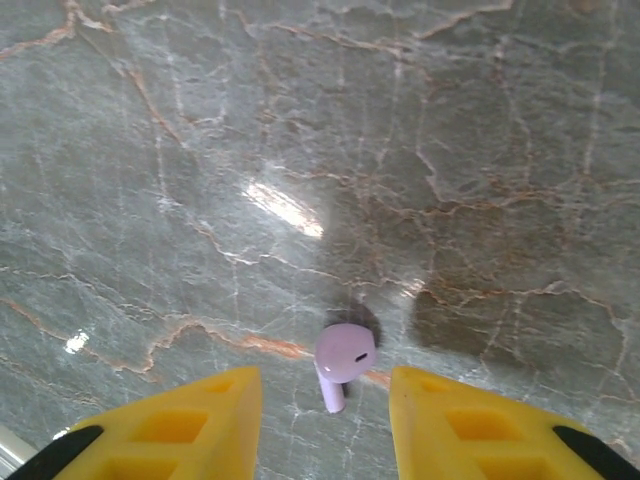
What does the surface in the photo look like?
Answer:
Grey veined stone, like marble
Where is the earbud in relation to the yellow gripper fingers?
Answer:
Between the two fingertips
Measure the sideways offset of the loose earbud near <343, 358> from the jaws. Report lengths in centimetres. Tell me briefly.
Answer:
About 0.5 centimeters to the right.
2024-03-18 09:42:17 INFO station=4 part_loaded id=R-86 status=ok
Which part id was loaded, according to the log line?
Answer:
R-86
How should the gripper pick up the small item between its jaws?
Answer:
Close the jaws slowly and grip it lightly so that it isn't crushed or scratched.
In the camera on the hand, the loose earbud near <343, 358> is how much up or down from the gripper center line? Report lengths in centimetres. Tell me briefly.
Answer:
Moving 0.1 centimeters up aligns it.
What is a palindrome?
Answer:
A palindrome is a word or phrase that reads the same backwards as forwards.
